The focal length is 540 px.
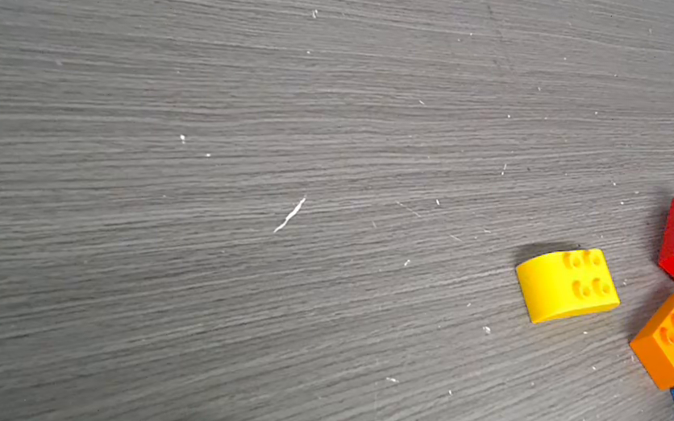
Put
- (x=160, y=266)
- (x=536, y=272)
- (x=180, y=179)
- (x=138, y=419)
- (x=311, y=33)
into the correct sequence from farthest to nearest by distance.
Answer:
1. (x=311, y=33)
2. (x=536, y=272)
3. (x=180, y=179)
4. (x=160, y=266)
5. (x=138, y=419)

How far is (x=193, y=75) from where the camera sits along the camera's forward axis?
11.04 inches

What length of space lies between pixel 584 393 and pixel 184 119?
0.242 metres

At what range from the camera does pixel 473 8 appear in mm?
388

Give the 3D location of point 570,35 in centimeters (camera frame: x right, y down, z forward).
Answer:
(19.0, -13.2, 42.1)

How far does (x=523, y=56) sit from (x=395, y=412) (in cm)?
26.7

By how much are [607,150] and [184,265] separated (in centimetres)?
30.1

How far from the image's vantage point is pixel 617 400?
0.279m

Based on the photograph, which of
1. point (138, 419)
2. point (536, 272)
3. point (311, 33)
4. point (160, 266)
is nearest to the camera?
point (138, 419)

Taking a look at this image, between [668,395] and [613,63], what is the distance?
26.1 cm

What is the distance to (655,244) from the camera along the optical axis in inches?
13.70

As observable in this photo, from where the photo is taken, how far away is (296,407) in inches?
8.80

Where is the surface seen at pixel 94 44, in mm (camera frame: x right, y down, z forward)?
(-105, -68, 270)

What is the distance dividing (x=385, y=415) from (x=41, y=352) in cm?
13.2

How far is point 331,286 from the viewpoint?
0.253 meters

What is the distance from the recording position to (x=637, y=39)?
18.18 inches

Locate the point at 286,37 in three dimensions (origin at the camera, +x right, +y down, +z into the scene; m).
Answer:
(-0.024, -0.088, 0.313)

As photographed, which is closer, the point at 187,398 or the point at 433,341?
the point at 187,398

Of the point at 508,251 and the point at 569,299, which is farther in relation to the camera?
the point at 508,251

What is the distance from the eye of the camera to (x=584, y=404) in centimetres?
27.0

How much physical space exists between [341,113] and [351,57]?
0.134ft

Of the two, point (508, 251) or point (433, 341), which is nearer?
point (433, 341)

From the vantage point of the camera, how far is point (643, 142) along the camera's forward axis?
15.61 inches
